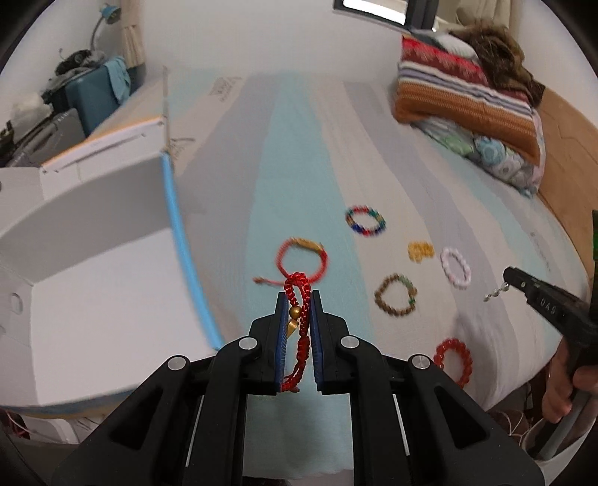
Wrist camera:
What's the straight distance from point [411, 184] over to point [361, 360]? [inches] 19.4
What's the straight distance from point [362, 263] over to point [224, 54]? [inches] 46.0
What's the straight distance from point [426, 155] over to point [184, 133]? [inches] 28.2
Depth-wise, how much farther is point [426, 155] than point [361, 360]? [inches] 21.3
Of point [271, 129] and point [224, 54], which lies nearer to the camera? point [271, 129]
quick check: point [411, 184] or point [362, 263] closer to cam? point [362, 263]
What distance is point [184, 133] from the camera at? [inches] 19.8
